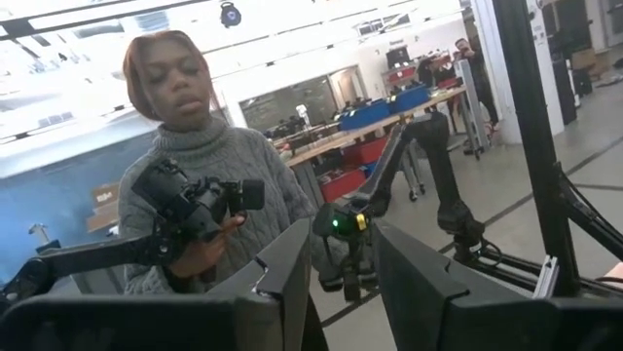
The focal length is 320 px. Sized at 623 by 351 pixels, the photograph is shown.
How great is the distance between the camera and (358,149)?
346.5 centimetres

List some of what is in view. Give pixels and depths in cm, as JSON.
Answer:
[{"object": "person", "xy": [199, 146], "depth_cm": 61.2}]

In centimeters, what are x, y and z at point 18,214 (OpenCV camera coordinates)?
(-303.8, 37.3, 322.9)

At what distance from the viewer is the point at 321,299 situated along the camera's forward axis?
2398mm

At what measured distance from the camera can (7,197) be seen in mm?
3209

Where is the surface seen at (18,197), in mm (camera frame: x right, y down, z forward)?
(-3036, 203, 3237)

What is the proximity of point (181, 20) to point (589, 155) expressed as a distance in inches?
182.11

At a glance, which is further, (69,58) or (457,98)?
(457,98)

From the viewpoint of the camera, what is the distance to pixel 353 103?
12.014ft

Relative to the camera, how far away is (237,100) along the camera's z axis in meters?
4.046

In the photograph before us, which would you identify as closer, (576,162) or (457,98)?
(576,162)

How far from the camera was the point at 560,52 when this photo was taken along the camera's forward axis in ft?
13.538

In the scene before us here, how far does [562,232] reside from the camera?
0.565 meters

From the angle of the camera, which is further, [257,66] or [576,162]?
[257,66]

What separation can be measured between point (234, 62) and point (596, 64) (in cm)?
496.4

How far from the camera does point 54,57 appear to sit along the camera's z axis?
128.74 inches

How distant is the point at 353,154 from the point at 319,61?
1.626 metres

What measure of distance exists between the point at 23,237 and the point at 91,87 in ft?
5.608
